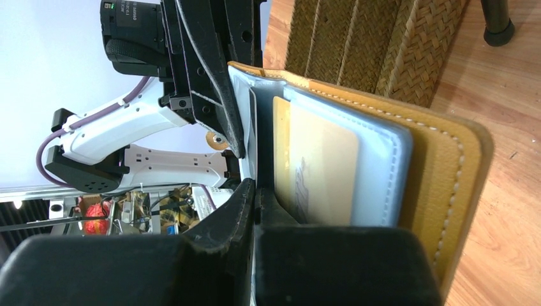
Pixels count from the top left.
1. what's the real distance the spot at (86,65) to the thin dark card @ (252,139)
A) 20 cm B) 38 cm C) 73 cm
C
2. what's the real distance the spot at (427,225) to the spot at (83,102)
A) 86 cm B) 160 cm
A
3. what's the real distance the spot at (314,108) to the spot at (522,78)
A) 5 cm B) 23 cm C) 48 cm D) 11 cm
B
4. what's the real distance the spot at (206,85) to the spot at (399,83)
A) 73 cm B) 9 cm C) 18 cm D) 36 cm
C
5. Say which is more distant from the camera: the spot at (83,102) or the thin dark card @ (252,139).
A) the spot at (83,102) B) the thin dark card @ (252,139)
A
